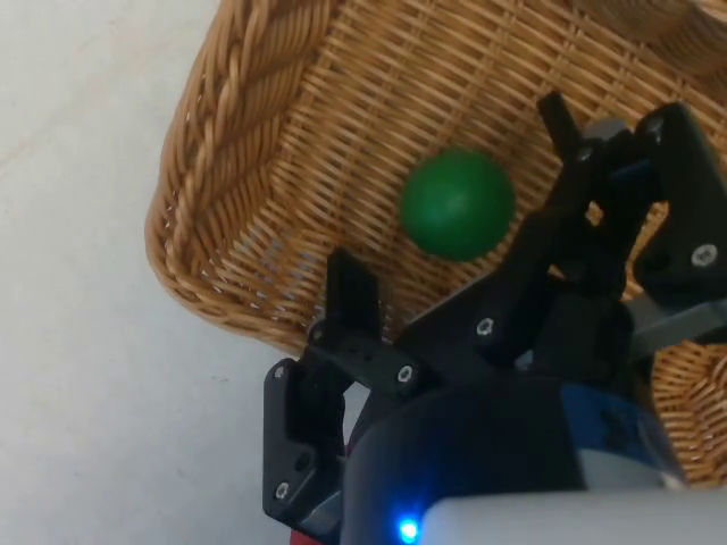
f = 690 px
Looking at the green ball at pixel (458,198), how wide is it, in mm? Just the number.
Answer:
42
